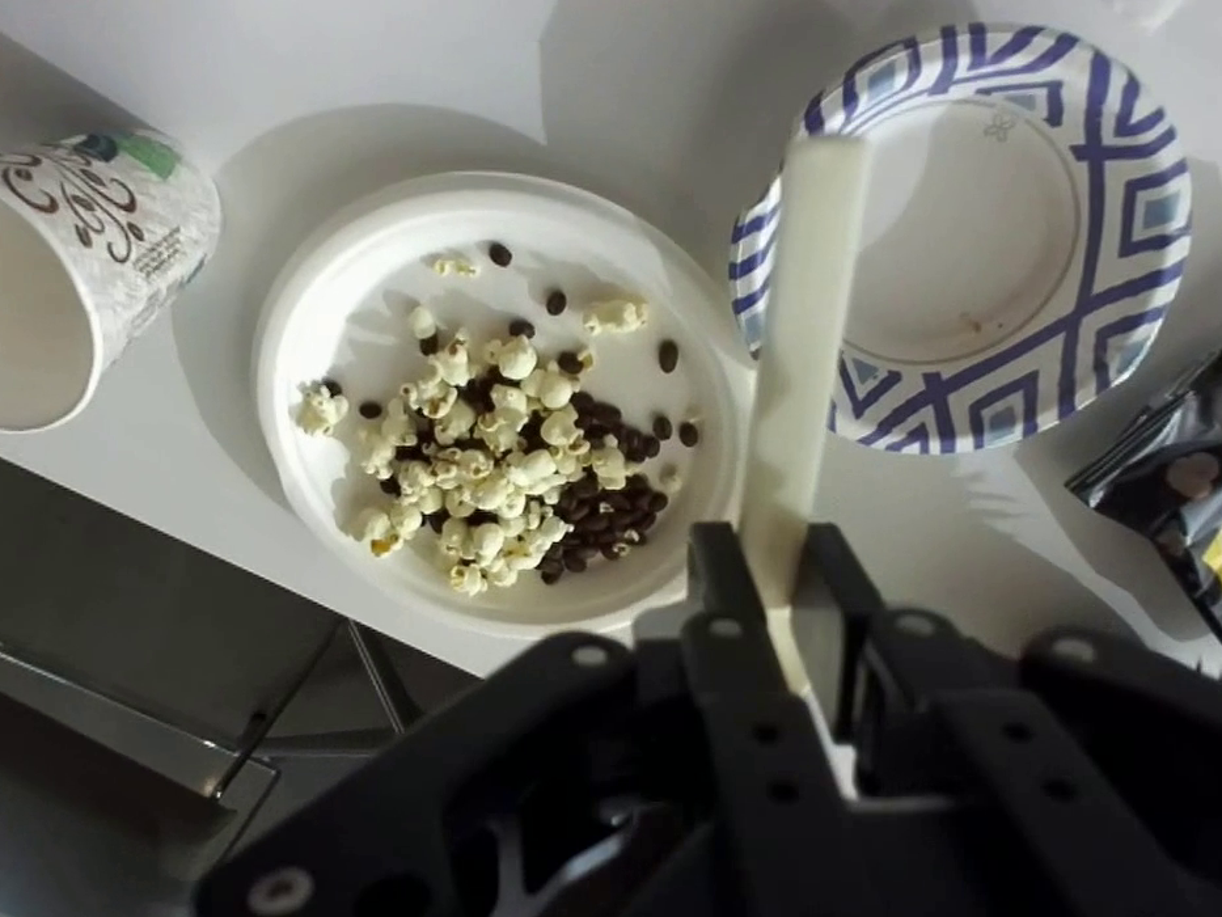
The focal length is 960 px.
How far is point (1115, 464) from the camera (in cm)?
37.3
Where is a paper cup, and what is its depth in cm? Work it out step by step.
Position in the image: (16, 257)
Endpoints: (12, 152), (49, 427)
Size in the image = sqrt((49 - 12)^2 + (427 - 152)^2) = 277 px
Actual size: about 8.8 cm
Depth = focal length * actual size / size in the image = 960 * 8.8 / 277 = 30.5 cm
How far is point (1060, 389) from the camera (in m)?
0.350
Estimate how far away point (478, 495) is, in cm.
40.9
